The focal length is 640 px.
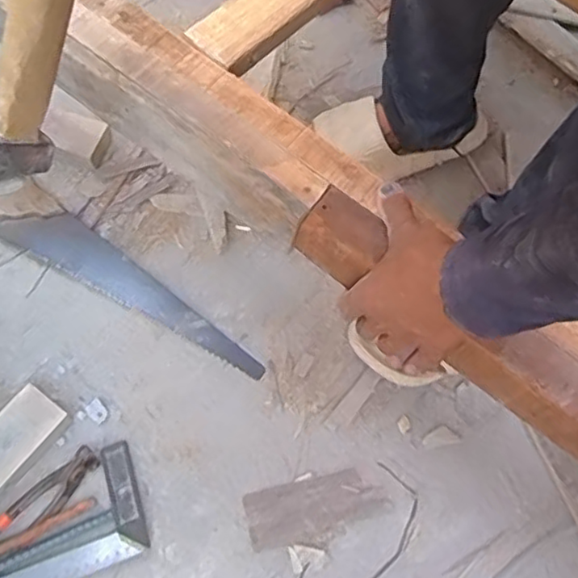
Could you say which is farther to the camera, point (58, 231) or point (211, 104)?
point (58, 231)

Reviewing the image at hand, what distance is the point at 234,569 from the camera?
0.705 metres

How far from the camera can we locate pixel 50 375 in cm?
76.2

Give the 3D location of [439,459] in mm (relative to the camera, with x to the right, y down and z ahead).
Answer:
(175, 196, 755)

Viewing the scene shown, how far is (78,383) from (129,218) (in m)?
0.214

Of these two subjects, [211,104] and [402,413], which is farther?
[402,413]

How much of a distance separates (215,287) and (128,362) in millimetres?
136

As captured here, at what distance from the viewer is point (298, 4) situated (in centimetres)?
63.1

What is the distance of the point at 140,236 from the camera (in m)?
0.821

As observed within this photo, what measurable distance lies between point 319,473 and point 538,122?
1.940 ft

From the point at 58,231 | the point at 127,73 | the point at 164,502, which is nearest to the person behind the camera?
the point at 127,73

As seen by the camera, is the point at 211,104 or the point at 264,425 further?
the point at 264,425

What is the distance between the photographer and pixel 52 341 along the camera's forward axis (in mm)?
774

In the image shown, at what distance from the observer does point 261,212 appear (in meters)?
0.564

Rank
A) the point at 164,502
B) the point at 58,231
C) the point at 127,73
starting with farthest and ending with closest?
the point at 58,231
the point at 164,502
the point at 127,73

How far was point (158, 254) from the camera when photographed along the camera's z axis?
0.815 meters

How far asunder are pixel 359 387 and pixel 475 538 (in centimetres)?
20.5

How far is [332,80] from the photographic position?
91.8 cm

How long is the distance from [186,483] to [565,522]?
433 mm

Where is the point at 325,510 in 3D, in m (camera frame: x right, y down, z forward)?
(0.041, 0.242, 0.729)

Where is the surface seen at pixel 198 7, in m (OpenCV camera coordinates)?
(-0.140, -0.436, 0.954)

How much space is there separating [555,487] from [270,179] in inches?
19.92

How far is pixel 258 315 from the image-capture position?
2.627 ft
